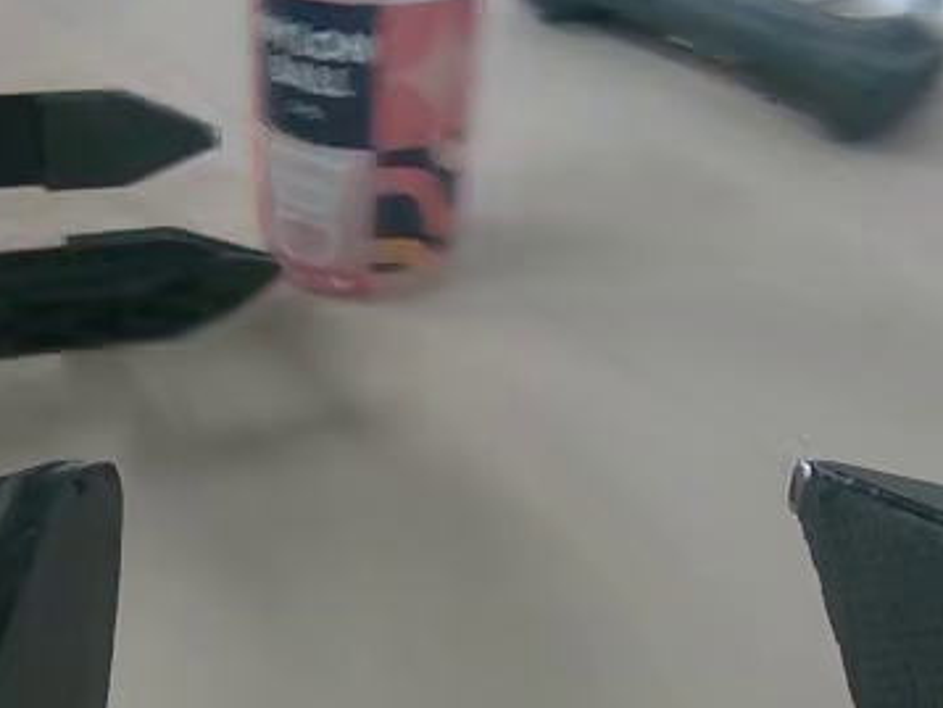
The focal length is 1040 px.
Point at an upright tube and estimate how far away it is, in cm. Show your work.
Position in the image: (375, 27)
Edge pixels: (254, 28), (480, 28)
Apparent size = 480 − 254 = 226 px
Physical size ≈ 6.4 cm
Distance = focal length × physical size / apparent size = 1040 × 6.4 / 226 = 29.5 cm
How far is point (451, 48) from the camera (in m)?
0.291
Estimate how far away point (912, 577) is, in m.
0.081
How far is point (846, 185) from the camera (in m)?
0.401
